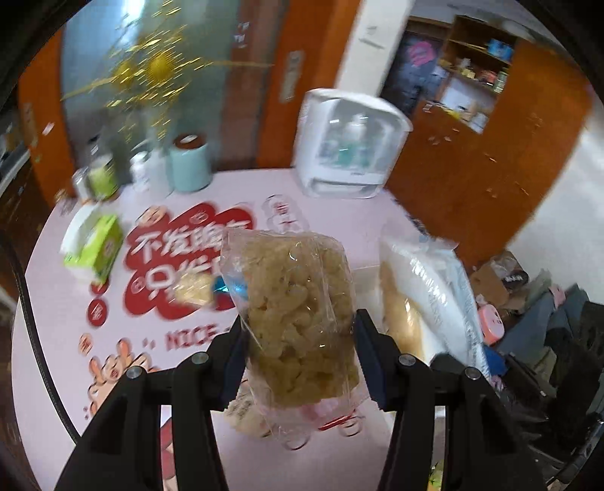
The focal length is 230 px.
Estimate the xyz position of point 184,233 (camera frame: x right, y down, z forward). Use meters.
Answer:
(-0.254, -0.048, 0.463)

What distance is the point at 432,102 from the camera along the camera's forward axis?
4.890 feet

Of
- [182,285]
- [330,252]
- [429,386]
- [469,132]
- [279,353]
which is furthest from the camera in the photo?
[469,132]

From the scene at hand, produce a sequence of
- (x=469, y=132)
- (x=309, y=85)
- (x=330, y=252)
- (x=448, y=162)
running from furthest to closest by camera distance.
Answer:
(x=448, y=162)
(x=469, y=132)
(x=309, y=85)
(x=330, y=252)

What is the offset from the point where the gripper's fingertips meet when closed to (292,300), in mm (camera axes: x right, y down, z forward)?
(-3, -16, -33)

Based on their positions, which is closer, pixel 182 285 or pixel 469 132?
pixel 182 285

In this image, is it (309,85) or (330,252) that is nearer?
(330,252)

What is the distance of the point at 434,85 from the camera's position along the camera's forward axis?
1.720m

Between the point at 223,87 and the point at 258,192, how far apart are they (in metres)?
0.320

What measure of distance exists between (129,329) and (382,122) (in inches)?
28.63

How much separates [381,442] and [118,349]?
1.534ft

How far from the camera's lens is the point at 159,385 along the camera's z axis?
0.062 m

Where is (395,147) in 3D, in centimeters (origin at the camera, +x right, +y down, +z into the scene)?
(26.5, -30.4, 55.9)

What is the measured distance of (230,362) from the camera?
0.078 metres

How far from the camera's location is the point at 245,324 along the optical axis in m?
0.093

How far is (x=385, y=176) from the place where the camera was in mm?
631

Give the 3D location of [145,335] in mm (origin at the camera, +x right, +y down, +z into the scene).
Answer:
(-261, 133, 311)

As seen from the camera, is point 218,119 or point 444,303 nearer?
point 444,303

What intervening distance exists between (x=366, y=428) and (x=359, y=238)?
43.1cm

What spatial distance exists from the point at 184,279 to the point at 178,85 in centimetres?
48.3

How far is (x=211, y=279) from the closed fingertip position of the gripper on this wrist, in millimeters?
296

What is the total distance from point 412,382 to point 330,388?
5.3cm

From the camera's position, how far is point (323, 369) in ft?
0.336

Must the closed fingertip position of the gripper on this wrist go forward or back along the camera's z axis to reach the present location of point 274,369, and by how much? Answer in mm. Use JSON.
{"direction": "back", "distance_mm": 37}

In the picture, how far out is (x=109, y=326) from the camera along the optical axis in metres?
0.295

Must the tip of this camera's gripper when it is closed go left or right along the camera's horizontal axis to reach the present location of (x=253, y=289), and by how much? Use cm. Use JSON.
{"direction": "left", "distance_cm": 1.9}

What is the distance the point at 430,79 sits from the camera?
67.97 inches
